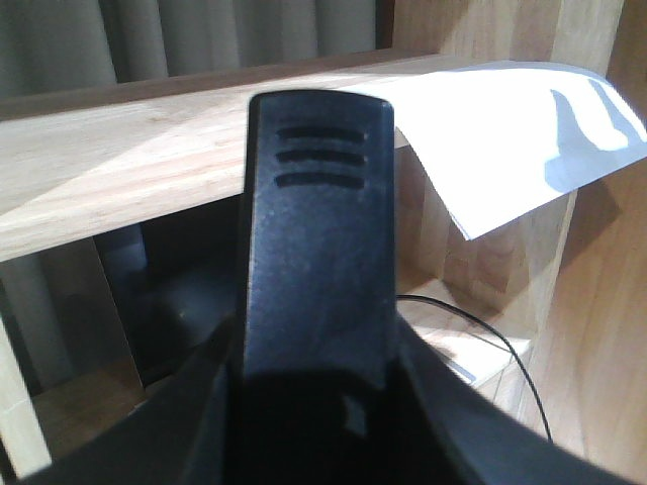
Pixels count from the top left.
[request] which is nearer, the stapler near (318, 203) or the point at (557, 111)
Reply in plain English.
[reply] The stapler near (318, 203) and the point at (557, 111) differ in depth, and the closer of them is the stapler near (318, 203).
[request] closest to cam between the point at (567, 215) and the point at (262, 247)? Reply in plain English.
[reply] Of the point at (567, 215) and the point at (262, 247), the camera is closer to the point at (262, 247).
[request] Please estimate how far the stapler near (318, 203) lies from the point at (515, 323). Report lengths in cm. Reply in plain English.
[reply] The point at (515, 323) lies at a distance from the stapler near (318, 203) of about 66cm.
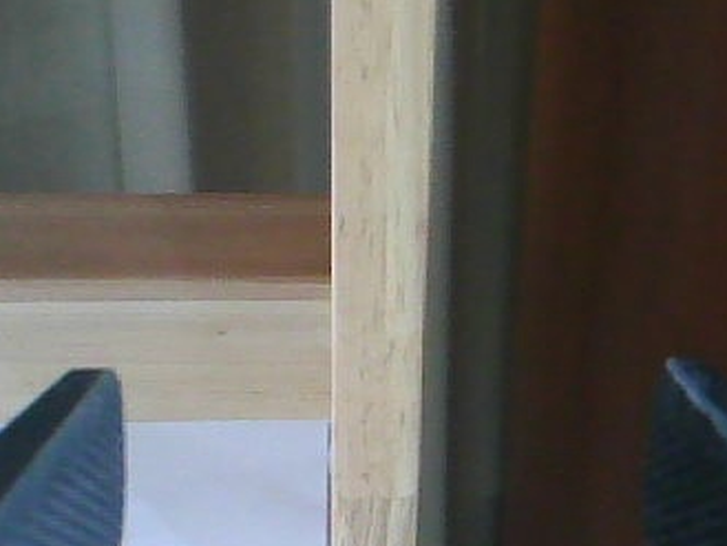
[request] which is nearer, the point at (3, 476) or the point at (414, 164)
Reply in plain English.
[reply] The point at (3, 476) and the point at (414, 164) differ in depth, and the closer of them is the point at (3, 476).
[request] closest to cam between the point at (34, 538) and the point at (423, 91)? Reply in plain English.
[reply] Of the point at (34, 538) and the point at (423, 91), the camera is closer to the point at (34, 538).
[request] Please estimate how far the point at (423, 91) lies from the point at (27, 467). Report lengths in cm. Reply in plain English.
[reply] The point at (27, 467) lies at a distance from the point at (423, 91) of about 7cm.
